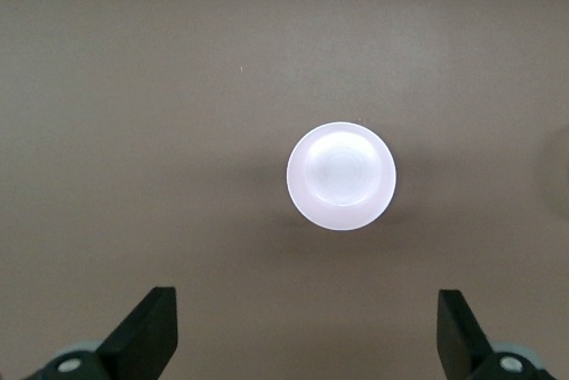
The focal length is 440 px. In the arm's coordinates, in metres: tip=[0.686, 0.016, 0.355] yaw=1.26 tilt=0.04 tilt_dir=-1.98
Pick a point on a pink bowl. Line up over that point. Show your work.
Pink bowl: pixel (342, 176)
Going straight down, the gripper lands at: (341, 156)
Offset right in the picture ≈ 0.000 m
Offset up in the picture ≈ -0.024 m
Picture right, in the arm's axes = (cos(yaw), sin(yaw)) = (cos(1.26), sin(1.26)) = (0.306, 0.952)
Picture up, in the arm's axes = (-sin(yaw), cos(yaw)) = (-0.952, 0.306)
Move = offset right × picture right + offset up × picture up = 0.000 × (0.306, 0.952) + (-0.024) × (-0.952, 0.306) = (0.023, -0.007) m
Target = tip + move = (0.686, 0.016) + (0.023, -0.007) = (0.709, 0.009) m
Length of the move = √(0.023² + (-0.007)²) = 0.024 m
Already lined up (within 0.02 m)? 0.024 ≥ 0.02, so no
